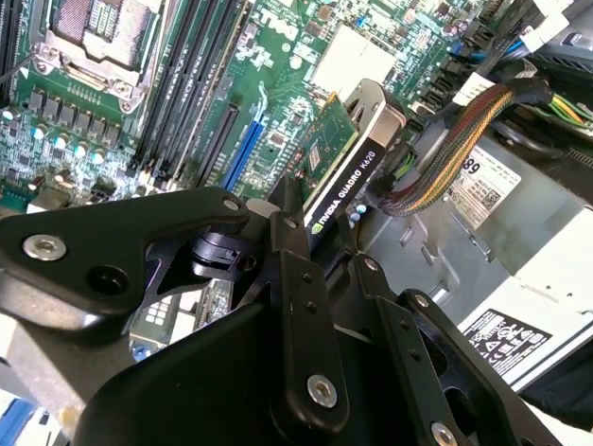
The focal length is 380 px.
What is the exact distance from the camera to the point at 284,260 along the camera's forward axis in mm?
95

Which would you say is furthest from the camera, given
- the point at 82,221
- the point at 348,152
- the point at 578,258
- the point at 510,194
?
the point at 510,194

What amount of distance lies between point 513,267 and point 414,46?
16.3 cm

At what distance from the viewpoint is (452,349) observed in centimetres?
10.1

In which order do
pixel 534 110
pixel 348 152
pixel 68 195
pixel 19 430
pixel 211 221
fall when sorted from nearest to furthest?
pixel 211 221
pixel 348 152
pixel 534 110
pixel 68 195
pixel 19 430

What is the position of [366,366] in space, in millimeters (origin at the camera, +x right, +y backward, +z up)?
(16, -83, -32)

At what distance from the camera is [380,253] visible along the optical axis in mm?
292

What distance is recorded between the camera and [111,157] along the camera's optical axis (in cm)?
28.3

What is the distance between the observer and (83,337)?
62 mm

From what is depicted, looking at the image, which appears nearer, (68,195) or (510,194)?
(510,194)

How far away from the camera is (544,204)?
18.4 centimetres

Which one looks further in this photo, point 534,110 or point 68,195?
point 68,195

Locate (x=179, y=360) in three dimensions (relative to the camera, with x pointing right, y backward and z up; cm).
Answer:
(-2.0, -6.4, -2.4)

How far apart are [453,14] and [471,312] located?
0.195 m

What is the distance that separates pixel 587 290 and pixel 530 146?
83 mm

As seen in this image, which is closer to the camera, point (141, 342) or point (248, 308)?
point (248, 308)

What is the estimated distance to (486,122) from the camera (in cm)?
21.2

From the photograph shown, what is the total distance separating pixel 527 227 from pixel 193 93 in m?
0.223

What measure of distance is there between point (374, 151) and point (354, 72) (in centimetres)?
15.9

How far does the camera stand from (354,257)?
0.424 feet

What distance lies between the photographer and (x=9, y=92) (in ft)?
0.831

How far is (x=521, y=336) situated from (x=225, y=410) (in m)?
0.202

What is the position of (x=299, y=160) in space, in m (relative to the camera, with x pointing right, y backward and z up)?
(0.001, -0.161, 0.027)
